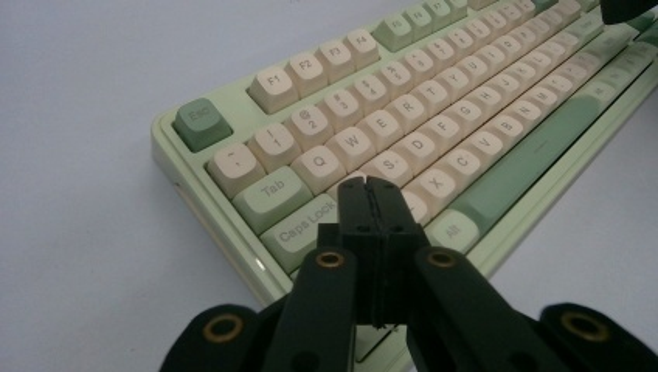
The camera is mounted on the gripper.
Hey, which is nearer the camera, the surface at (446,137) or the surface at (292,220)?
a) the surface at (446,137) b) the surface at (292,220)
b
At what distance from the camera does the surface at (10,169) appear?
a) 16.0 cm b) 26.3 cm
a
How long would a straight line from the surface at (446,191) to the surface at (422,250) be?
a) 16.2 cm b) 7.4 cm
b
What's farther from the viewpoint: the surface at (422,250) or the surface at (261,202)?
a) the surface at (261,202) b) the surface at (422,250)
a
Need depth of the surface at (159,330) from the camera.
a) 8.4 cm b) 12.8 cm c) 19.6 cm
b
